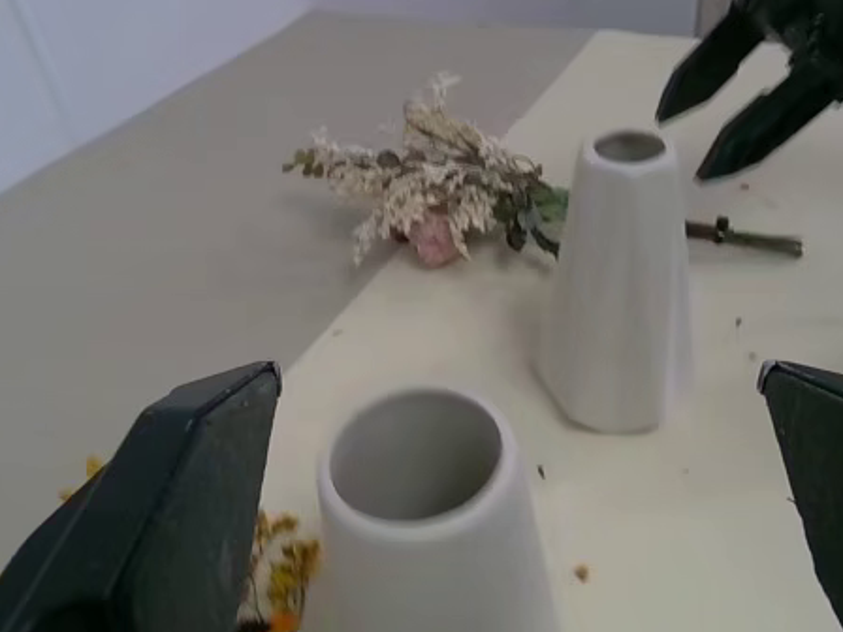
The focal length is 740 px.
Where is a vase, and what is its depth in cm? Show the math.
Location: (618, 367)
Edges: (615, 132), (615, 431)
Size in pixels = 431 - 132 = 299 px
Actual size ≈ 14.2 cm
Depth = focal length · actual size / size in pixels = 740 · 14.2 / 299 = 35.1 cm
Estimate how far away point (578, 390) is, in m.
0.358
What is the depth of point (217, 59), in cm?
82.5
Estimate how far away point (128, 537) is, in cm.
6.2
